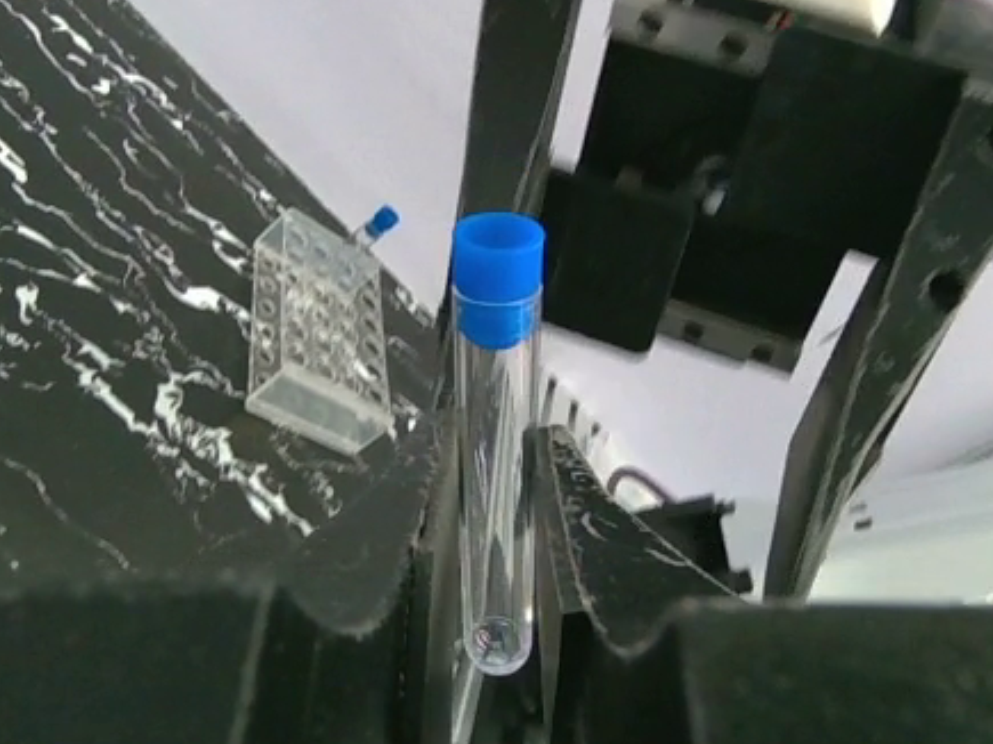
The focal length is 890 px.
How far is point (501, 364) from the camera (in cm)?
12.8
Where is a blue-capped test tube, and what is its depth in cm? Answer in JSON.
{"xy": [498, 247], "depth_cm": 12.0}
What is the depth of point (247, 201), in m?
0.579
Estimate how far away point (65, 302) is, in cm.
41.6
